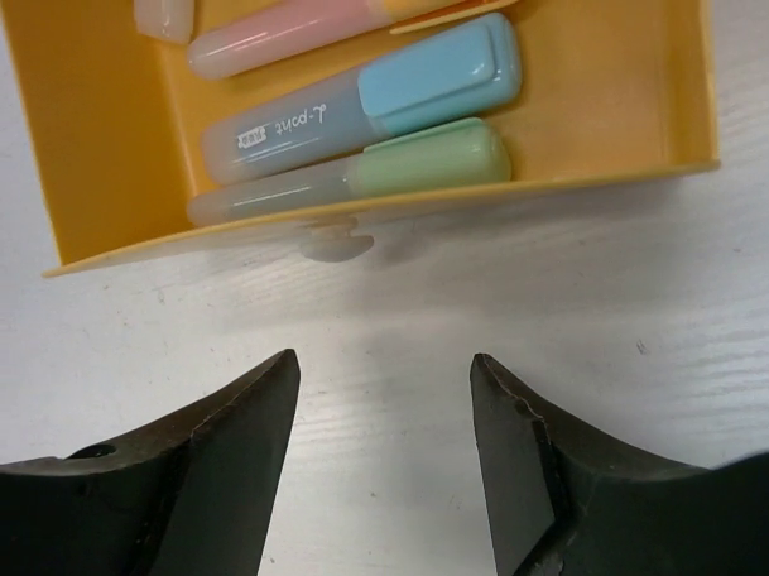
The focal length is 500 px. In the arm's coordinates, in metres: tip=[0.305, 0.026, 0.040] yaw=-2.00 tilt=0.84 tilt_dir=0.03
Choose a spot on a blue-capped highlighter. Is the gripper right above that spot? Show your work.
Blue-capped highlighter: at (461, 72)
Spot straight below the gripper: (423, 346)
Error right in the picture ≈ 0.022 m
Error up in the picture ≈ 0.082 m
Picture right, in the arm's axes = (cos(yaw), sin(yaw)) = (cos(-2.00), sin(-2.00)) = (-0.416, -0.909)
Picture up, in the arm's axes = (-sin(yaw), cos(yaw)) = (0.909, -0.416)
Move = error right × picture right + error up × picture up = 0.022 × (-0.416, -0.909) + 0.082 × (0.909, -0.416) = (0.065, -0.054) m
Target = tip + move = (0.305, 0.026) + (0.065, -0.054) = (0.370, -0.028) m
Distance to move = √(0.065² + (-0.054)²) = 0.085 m
Lined up (within 0.02 m)? 0.085 ≥ 0.02, so no
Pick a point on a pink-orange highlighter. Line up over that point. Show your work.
Pink-orange highlighter: at (291, 28)
Spot straight below the gripper: (423, 346)
Error right in the picture ≈ -0.036 m
Error up in the picture ≈ 0.103 m
Picture right, in the arm's axes = (cos(yaw), sin(yaw)) = (cos(-2.00), sin(-2.00)) = (-0.416, -0.909)
Picture up, in the arm's axes = (-sin(yaw), cos(yaw)) = (0.909, -0.416)
Move = error right × picture right + error up × picture up = -0.036 × (-0.416, -0.909) + 0.103 × (0.909, -0.416) = (0.109, -0.010) m
Target = tip + move = (0.305, 0.026) + (0.109, -0.010) = (0.414, 0.016) m
Distance to move = √(0.109² + (-0.010)²) = 0.109 m
Lined up before the move (within 0.02 m)? 0.109 ≥ 0.02, so no
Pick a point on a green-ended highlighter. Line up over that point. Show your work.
Green-ended highlighter: at (459, 154)
Spot straight below the gripper: (423, 346)
Error right in the picture ≈ 0.020 m
Error up in the picture ≈ 0.061 m
Picture right, in the arm's axes = (cos(yaw), sin(yaw)) = (cos(-2.00), sin(-2.00)) = (-0.416, -0.909)
Picture up, in the arm's axes = (-sin(yaw), cos(yaw)) = (0.909, -0.416)
Move = error right × picture right + error up × picture up = 0.020 × (-0.416, -0.909) + 0.061 × (0.909, -0.416) = (0.047, -0.044) m
Target = tip + move = (0.305, 0.026) + (0.047, -0.044) = (0.352, -0.018) m
Distance to move = √(0.047² + (-0.044)²) = 0.064 m
Lined up before the move (within 0.02 m)? 0.064 ≥ 0.02, so no
